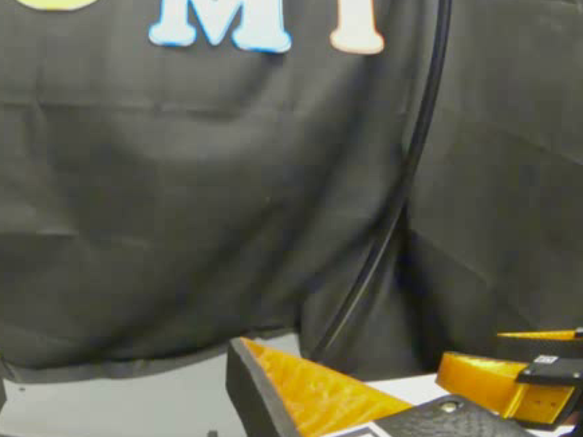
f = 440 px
Estimate the true distance between the surface at 404,256 and the surface at 325,196. Tell me briefly. roughly 1.2 ft
Estimate the true distance between the surface at 137,343 and the surface at 404,228. Tell me briefly. roughly 3.0 ft
Estimate the true distance between the surface at 22,87 and the surface at 105,36. Tell me briefly. roughly 0.8 ft
Find the distance between the surface at 424,170 and the camera. Tell me briefly. Depth: 4.2 ft.
Which lies at the greater depth: the surface at 22,87 or the surface at 137,343? Tell me briefly. The surface at 137,343, I'd say.
What's the distance to the surface at 404,256 from the camera position? Tell me briefly. Roughly 4.6 ft from the viewpoint.
How much distance separates the camera from the surface at 325,196? Answer in a sentence. That's 4.4 ft.
What's the range from the camera to the surface at 404,228? Tell me briefly. Looks like 4.5 ft.
